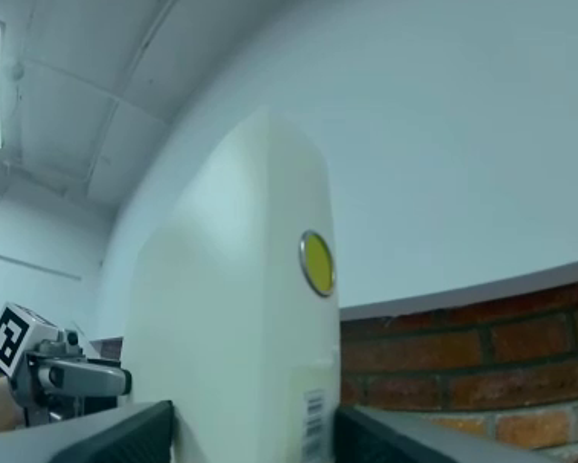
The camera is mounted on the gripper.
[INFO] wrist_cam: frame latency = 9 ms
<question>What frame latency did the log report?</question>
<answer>9 ms</answer>
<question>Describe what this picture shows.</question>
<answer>A tall, pale object with a yellow circle and a barcode stands between dark gripper fingers, with a white wall, some brickwork and another gripper-like device with a black-and-white marker behind it.</answer>
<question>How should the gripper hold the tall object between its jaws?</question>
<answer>Firmly by its sides, without crushing it.</answer>
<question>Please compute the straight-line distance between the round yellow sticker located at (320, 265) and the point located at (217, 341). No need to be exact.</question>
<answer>About 2 inches.</answer>
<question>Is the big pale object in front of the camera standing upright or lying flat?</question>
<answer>It is standing upright.</answer>
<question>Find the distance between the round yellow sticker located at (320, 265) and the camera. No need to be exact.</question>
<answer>About 4 inches.</answer>
